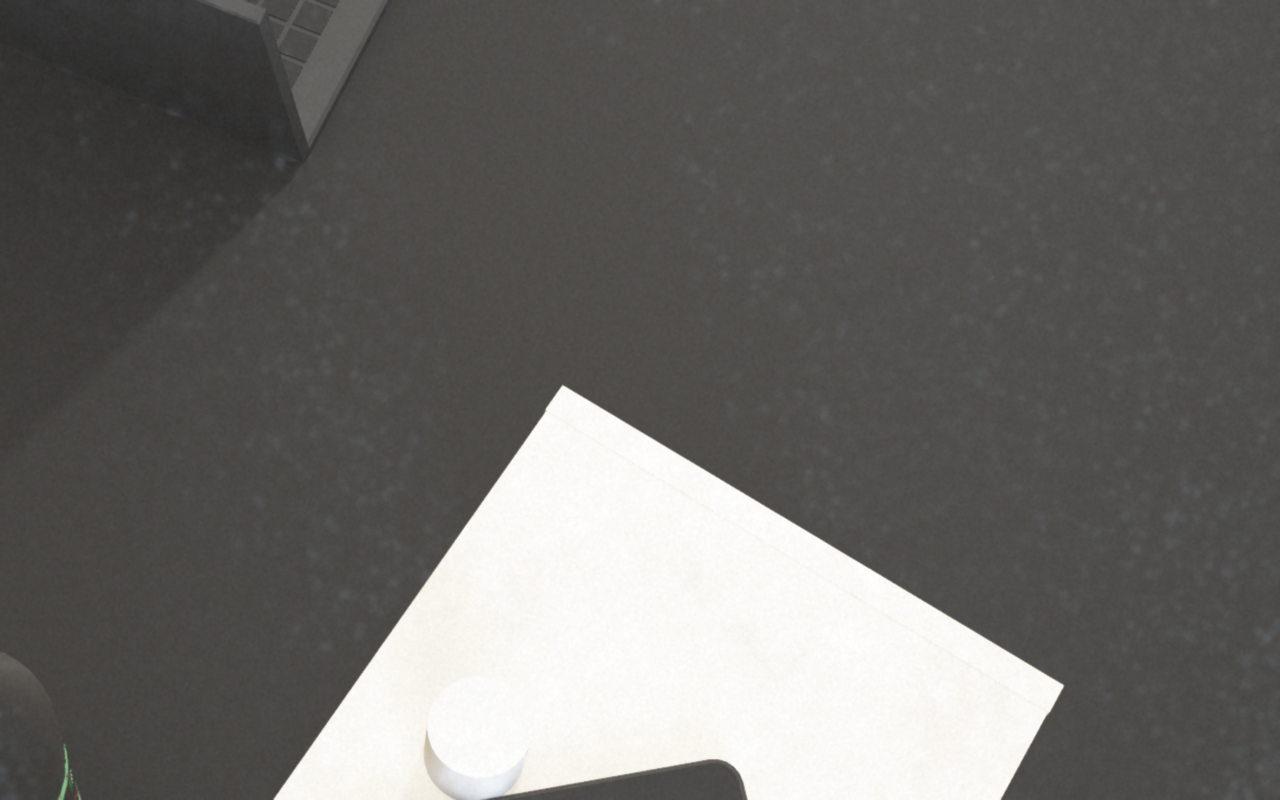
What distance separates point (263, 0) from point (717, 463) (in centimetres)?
34.4

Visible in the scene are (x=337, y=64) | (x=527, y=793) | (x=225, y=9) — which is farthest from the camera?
(x=337, y=64)

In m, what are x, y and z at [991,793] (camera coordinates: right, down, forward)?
(0.125, 0.140, 0.845)

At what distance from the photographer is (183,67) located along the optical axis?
113.8 centimetres

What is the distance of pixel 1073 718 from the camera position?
1146 millimetres

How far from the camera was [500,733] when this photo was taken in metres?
0.800

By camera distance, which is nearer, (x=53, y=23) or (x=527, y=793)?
(x=527, y=793)

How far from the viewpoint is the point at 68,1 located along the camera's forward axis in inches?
43.64

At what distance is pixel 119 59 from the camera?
1167 millimetres

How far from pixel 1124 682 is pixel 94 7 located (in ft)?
1.920

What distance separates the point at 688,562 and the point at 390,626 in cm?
29.2

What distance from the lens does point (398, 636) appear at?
0.843m

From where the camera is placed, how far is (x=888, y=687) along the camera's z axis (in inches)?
33.77

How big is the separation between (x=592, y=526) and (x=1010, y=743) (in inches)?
6.67

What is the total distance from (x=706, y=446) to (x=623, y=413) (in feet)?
0.146

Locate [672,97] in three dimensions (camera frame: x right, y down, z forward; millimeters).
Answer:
(17, -161, 1270)

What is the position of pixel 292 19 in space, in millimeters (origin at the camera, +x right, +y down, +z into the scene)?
(-182, -199, 1247)

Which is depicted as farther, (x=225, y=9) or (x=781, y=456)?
(x=781, y=456)

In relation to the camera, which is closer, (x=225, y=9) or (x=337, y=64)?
(x=225, y=9)

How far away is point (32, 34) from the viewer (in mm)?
1185

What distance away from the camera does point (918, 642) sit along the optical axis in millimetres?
867

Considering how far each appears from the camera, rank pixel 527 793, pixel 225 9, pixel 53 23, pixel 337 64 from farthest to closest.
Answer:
pixel 337 64 → pixel 53 23 → pixel 225 9 → pixel 527 793

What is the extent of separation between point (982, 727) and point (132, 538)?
0.455 m
